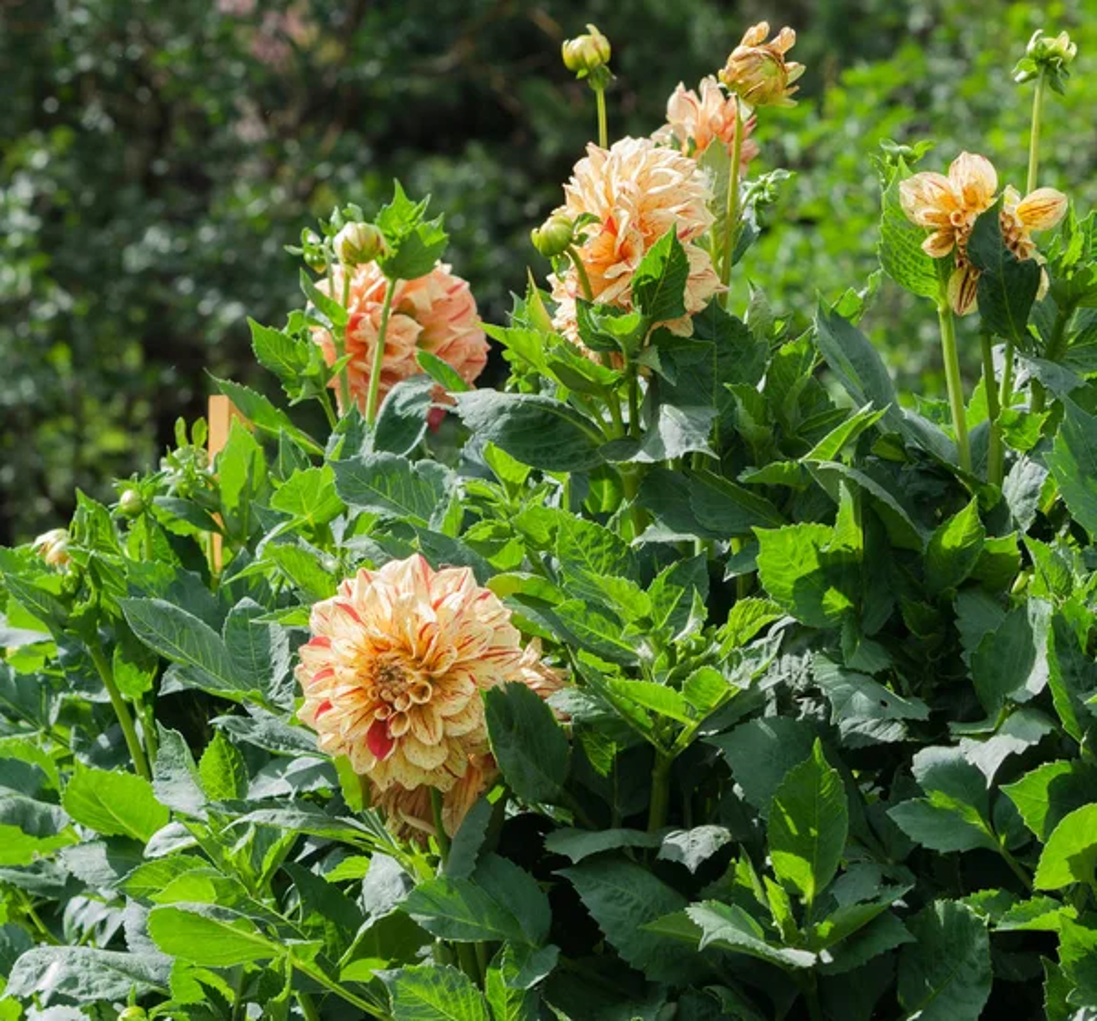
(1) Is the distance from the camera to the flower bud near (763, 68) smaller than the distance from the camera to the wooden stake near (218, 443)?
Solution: Yes.
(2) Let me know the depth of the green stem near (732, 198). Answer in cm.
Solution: Approx. 176 cm.
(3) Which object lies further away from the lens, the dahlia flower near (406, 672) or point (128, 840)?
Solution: Point (128, 840).
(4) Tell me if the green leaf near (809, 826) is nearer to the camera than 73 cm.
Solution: No.
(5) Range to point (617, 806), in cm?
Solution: Approx. 163 cm.
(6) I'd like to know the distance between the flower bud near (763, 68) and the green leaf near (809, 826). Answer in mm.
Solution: Approx. 539 mm.
